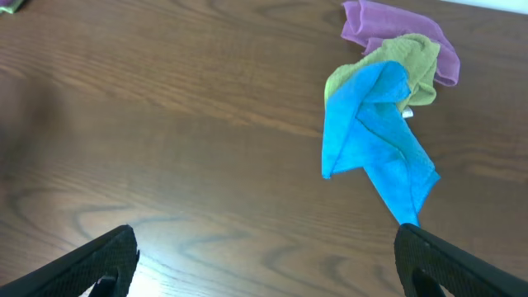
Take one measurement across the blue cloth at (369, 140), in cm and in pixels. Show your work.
True size ≈ 23.0 cm
Edge pixels: (350, 78), (392, 214)
Size in the image = √((392 - 350)² + (214 - 78)²) = 142 px
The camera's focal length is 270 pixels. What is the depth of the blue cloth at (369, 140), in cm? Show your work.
Depth = focal length × true size / size in the image = 270 × 23.0 / 142 = 43.7 cm
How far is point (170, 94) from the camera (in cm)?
49.7
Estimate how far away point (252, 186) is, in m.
0.450
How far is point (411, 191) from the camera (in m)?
0.431
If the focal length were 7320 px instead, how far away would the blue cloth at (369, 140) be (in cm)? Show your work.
Depth = focal length × true size / size in the image = 7320 × 23.0 / 142 = 1185.6 cm
